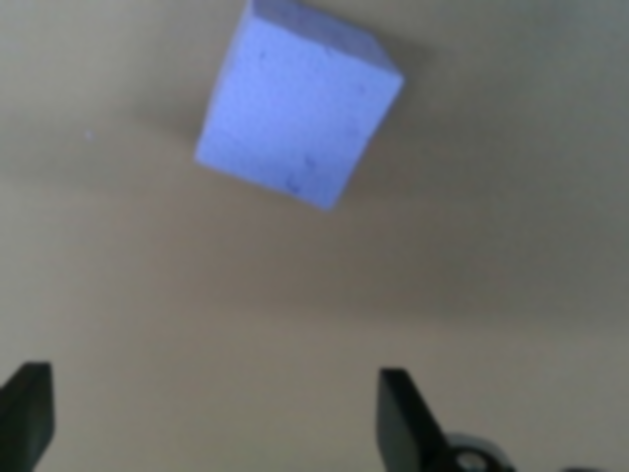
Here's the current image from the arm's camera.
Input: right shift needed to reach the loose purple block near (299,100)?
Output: Yep
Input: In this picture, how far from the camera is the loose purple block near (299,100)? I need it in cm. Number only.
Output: 20.3
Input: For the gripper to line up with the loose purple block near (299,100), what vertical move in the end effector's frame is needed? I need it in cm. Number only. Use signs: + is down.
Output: -9.0
